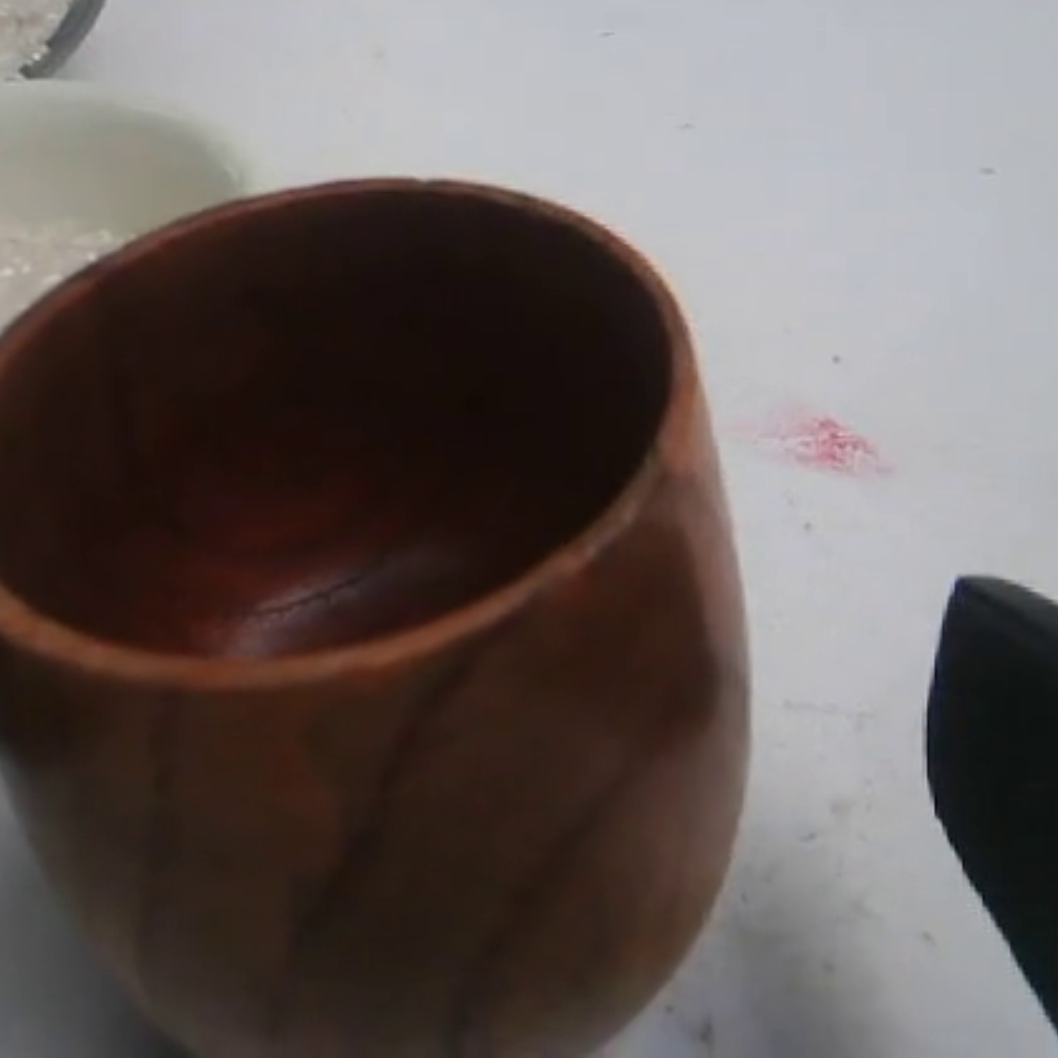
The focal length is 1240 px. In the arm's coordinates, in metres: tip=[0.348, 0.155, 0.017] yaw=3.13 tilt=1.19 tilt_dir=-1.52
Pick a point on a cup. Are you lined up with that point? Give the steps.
Cup: at (356, 681)
Going straight down, the gripper lands at: (454, 947)
Gap right in the picture ≈ -0.001 m
Gap up in the picture ≈ -0.016 m, ignoring height (the point only appears above the landing spot because of the viewpoint)
Picture right, in the arm's axes = (cos(yaw), sin(yaw)) = (cos(3.13), sin(3.13)) = (-1.000, 0.012)
Picture up, in the arm's axes = (-sin(yaw), cos(yaw)) = (-0.012, -1.000)
Move = gap right · picture right + gap up · picture up = -0.001 · (-1.000, 0.012) + (-0.016) · (-0.012, -1.000) = (0.001, 0.016) m
New position = tip + move = (0.348, 0.155) + (0.001, 0.016) = (0.349, 0.171) m
Distance to move = √(0.001² + 0.016²) = 0.016 m
Lined up (within 0.02 m)? 0.016 < 0.02, so yes
